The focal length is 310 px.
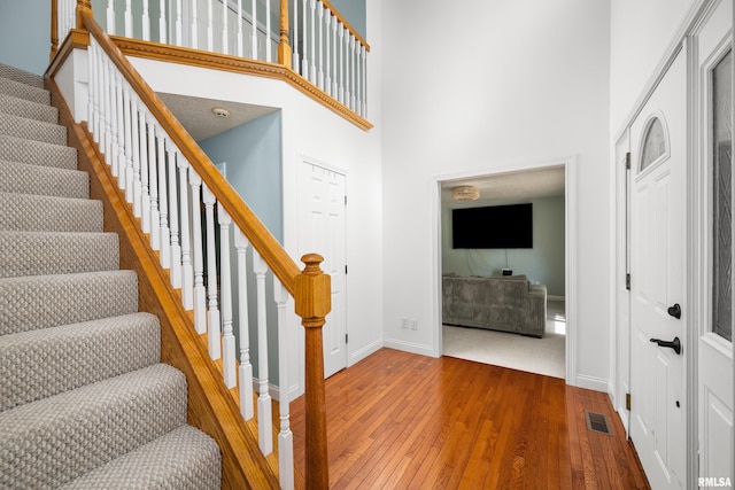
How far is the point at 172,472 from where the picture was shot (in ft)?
2.98

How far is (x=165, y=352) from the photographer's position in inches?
49.9

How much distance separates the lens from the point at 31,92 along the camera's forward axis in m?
2.07

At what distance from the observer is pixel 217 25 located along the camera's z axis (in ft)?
11.6

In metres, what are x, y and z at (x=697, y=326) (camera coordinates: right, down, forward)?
(1.18, 0.29, 1.10)

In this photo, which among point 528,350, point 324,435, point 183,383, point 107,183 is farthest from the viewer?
point 528,350

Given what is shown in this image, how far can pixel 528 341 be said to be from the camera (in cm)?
375

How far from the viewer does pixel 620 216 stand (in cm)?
217

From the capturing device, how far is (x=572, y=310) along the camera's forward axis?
105 inches

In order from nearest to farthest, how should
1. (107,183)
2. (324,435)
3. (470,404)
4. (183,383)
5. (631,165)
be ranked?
(324,435) → (183,383) → (107,183) → (631,165) → (470,404)

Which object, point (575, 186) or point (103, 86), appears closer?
point (103, 86)

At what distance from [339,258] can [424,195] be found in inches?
46.8

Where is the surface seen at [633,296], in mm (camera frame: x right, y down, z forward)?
(1621, 315, 1882)

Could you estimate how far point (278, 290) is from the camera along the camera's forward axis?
0.99 meters

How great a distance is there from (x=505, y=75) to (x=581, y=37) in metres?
0.62

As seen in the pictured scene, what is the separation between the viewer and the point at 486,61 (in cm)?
308

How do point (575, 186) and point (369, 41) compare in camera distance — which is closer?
point (575, 186)

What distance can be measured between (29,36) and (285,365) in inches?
162

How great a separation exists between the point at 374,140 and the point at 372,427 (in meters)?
2.88

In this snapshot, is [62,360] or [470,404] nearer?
[62,360]

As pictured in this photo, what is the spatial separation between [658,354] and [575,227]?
1432 mm

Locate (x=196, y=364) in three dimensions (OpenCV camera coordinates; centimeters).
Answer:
(-65, 45, 117)

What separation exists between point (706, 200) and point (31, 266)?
8.38ft
